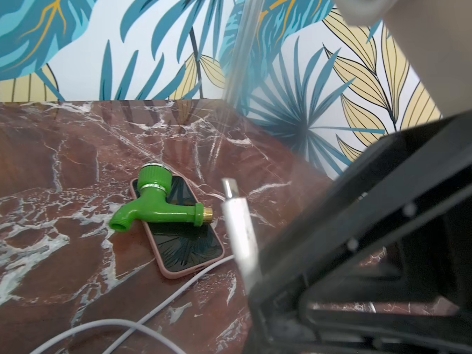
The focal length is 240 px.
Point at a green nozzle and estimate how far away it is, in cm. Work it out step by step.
Pixel: (149, 209)
Endpoints: (156, 164), (161, 222)
Apparent size = √((161 − 156)² + (222 − 164)²) = 58 px
Real size ≈ 7.0 cm
Depth = focal length × real size ÷ apparent size = 240 × 7.0 ÷ 58 = 29.0 cm
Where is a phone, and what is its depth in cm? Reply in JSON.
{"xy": [187, 247], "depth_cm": 27.6}
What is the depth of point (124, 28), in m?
0.44
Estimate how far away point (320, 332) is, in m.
0.06
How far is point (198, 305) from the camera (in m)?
0.24
